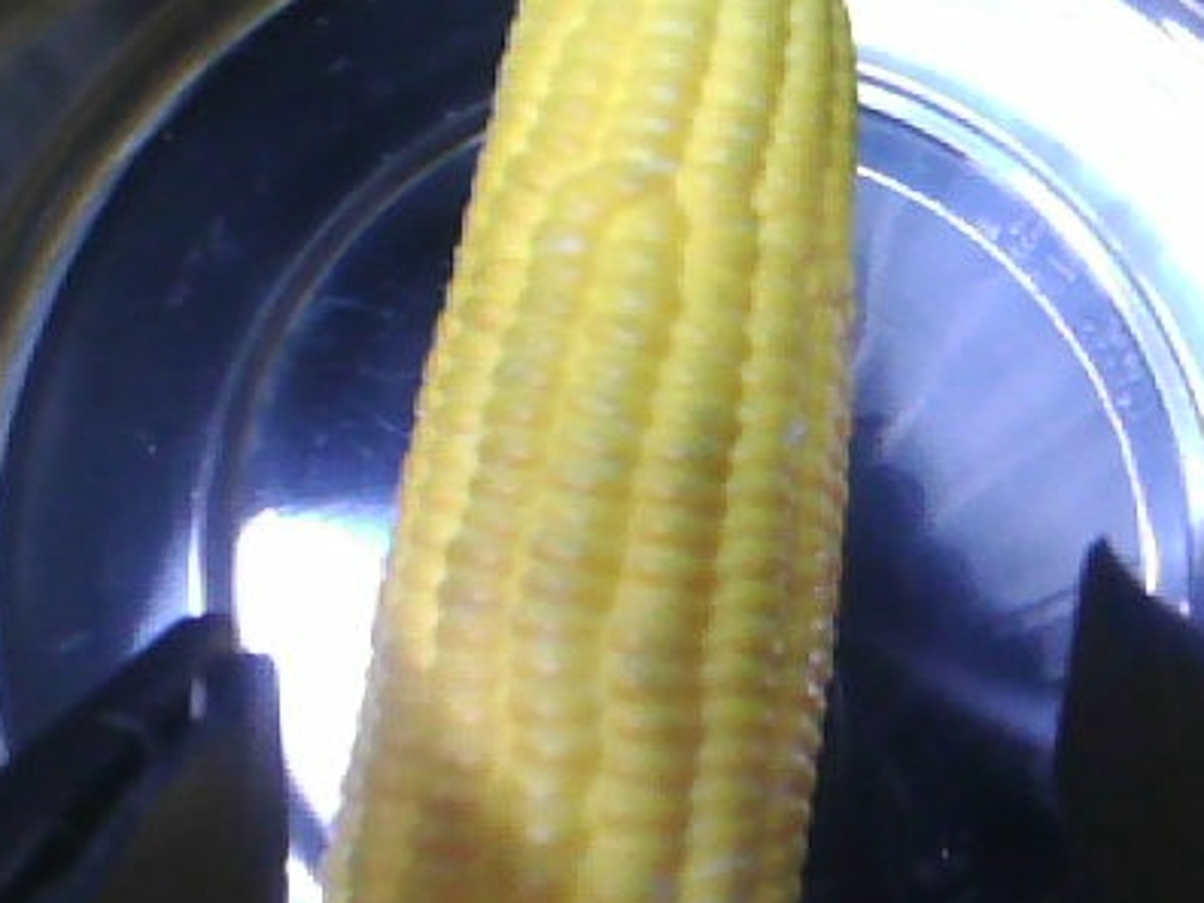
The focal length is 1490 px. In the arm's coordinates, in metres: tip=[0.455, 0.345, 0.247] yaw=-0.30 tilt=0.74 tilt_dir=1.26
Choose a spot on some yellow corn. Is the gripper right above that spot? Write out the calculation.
Yellow corn: pixel (646, 433)
Spot straight below the gripper: (673, 718)
Error right in the picture ~ -0.002 m
Error up in the picture ~ 0.022 m
Picture right, in the arm's axes = (cos(yaw), sin(yaw)) = (cos(-0.30), sin(-0.30)) = (0.955, -0.296)
Picture up, in the arm's axes = (-sin(yaw), cos(yaw)) = (0.296, 0.955)
Move = error right * picture right + error up * picture up = -0.002 * (0.955, -0.296) + 0.022 * (0.296, 0.955) = (0.005, 0.022) m
New position = tip + move = (0.455, 0.345) + (0.005, 0.022) = (0.460, 0.367) m
Distance to move = sqrt(0.005**2 + 0.022**2) = 0.023 m
Lined up (within 0.02 m)? 0.023 >= 0.02, so no
